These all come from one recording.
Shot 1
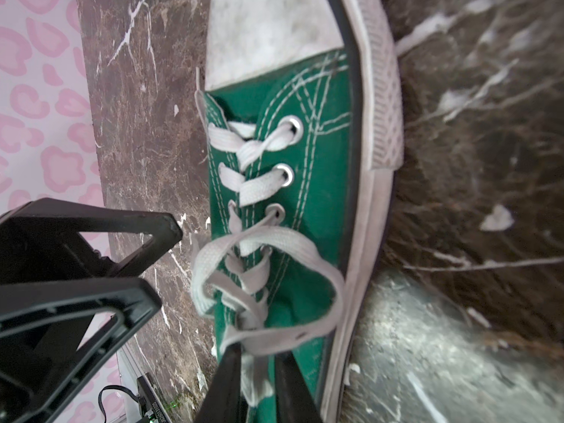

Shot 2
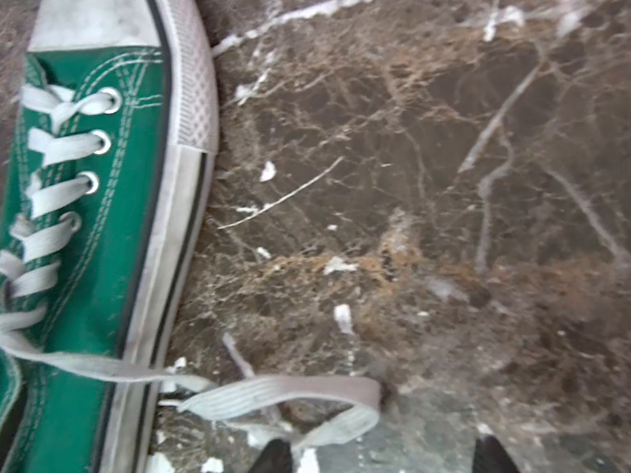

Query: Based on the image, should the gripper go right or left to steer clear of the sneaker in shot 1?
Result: Left.
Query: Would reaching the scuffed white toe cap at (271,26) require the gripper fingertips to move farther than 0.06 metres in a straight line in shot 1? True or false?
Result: True.
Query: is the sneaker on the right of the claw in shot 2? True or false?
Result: False.
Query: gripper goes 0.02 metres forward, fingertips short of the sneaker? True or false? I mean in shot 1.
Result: True.
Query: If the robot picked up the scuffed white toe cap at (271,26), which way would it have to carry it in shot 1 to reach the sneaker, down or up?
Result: Down.
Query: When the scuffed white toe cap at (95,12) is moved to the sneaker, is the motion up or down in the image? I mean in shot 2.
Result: Down.
